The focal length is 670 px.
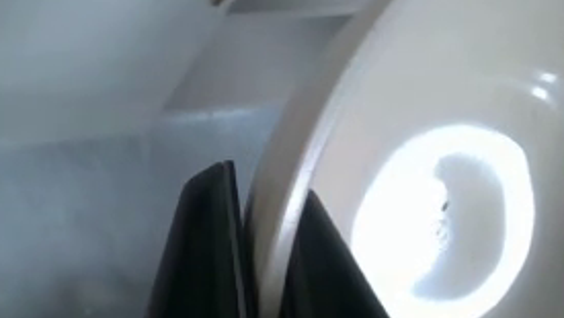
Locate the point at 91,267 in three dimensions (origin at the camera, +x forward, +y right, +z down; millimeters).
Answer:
(897, -265, 150)

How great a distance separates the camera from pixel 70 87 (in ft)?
2.01

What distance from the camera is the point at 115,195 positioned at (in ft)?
3.04

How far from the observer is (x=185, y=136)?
981 mm

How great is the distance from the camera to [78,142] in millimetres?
919

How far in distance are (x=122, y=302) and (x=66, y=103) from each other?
0.35m

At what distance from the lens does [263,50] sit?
91.4cm

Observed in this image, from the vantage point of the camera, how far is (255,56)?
0.91 meters

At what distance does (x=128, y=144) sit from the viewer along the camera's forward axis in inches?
37.27

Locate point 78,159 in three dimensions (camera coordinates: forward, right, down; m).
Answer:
(0.917, -0.285, 0.000)

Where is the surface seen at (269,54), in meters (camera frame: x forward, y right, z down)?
(0.918, -0.020, -0.137)

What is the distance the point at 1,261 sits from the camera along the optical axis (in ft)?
2.80

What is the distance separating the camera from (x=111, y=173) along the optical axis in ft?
3.06
